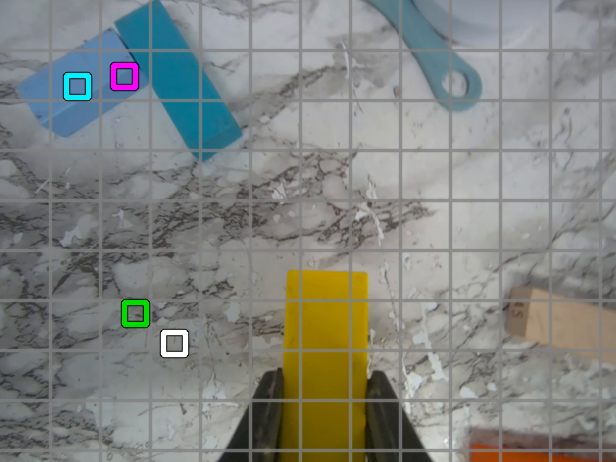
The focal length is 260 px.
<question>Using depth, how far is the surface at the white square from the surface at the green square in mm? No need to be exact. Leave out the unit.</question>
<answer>27</answer>
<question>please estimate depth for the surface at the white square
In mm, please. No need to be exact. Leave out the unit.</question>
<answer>144</answer>
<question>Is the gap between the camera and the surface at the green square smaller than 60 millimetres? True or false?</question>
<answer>false</answer>
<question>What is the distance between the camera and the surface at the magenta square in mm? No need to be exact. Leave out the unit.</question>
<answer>154</answer>
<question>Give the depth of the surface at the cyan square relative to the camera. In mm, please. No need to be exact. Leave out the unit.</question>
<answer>151</answer>
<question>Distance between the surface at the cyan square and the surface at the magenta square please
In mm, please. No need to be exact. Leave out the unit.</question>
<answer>25</answer>
